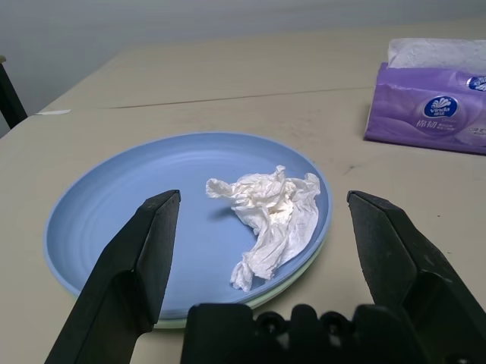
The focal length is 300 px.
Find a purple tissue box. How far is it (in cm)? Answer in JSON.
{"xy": [429, 108], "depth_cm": 27.9}
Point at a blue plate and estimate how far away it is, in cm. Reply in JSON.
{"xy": [100, 202], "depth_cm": 23.8}
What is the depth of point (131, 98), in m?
0.514
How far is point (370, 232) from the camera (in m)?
0.102
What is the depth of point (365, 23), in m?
1.421
